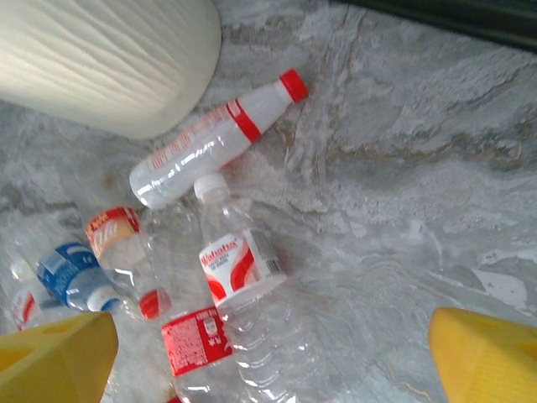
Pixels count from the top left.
How far off are the gripper fingertips from the long white bottle located at column 222, row 134? Roughly is fine. The gap is 0.25 m.
Tell me whether the red cap located at column 289, row 79 sits left of the fingers. Write 1 for yes and 0 for no. 0
From the fingertips, how far forward (along the gripper axis) is the red cap located at column 289, row 79? Roughly is fine. 0.26 m forward.
